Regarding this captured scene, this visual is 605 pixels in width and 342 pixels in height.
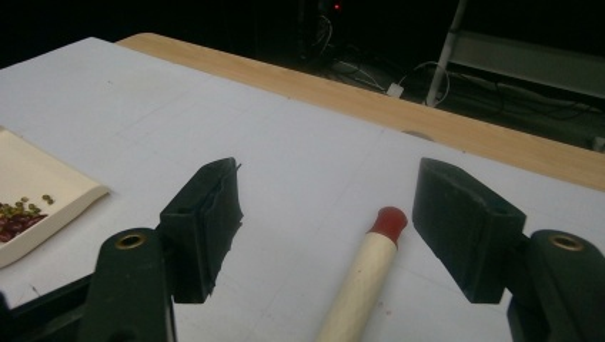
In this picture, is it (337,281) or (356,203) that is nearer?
(337,281)

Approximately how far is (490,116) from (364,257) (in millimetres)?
1703

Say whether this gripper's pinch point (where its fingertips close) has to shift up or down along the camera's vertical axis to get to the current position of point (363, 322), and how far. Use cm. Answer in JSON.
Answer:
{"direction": "down", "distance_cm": 8.0}

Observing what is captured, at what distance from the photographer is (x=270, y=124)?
1.106 feet

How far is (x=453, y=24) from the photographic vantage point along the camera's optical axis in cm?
133.3

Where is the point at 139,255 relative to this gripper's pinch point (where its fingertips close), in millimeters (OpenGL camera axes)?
(-42, -11, 50)

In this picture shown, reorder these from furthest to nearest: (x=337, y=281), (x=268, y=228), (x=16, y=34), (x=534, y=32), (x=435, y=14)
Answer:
(x=435, y=14) → (x=534, y=32) → (x=16, y=34) → (x=268, y=228) → (x=337, y=281)

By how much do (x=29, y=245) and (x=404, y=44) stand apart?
174.5 cm

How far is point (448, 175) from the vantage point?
8.7cm

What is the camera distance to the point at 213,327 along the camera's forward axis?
186 millimetres

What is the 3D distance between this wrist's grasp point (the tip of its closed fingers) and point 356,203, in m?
0.150

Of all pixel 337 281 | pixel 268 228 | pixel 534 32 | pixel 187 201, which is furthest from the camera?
pixel 534 32

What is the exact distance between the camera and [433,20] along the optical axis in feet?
4.765

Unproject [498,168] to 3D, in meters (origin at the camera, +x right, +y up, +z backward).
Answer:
(0.181, 0.002, -0.284)

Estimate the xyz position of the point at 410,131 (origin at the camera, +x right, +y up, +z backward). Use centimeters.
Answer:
(12.4, 4.5, -35.5)

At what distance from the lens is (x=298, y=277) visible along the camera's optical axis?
210mm

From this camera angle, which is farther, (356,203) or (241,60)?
(241,60)

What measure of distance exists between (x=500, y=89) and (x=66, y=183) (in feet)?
6.570

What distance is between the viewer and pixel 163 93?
0.385 m

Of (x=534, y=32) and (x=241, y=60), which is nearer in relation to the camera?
(x=241, y=60)

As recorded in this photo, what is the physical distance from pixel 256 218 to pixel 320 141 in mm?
111

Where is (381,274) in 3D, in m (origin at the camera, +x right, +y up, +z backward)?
(0.050, -0.065, -0.193)

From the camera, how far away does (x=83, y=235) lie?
9.17 inches

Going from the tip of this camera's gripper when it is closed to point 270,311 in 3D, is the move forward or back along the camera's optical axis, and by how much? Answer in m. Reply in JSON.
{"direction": "forward", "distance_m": 0.081}

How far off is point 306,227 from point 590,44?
1.548 meters

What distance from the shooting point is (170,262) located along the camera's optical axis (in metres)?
0.070

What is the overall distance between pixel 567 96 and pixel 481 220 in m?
2.032
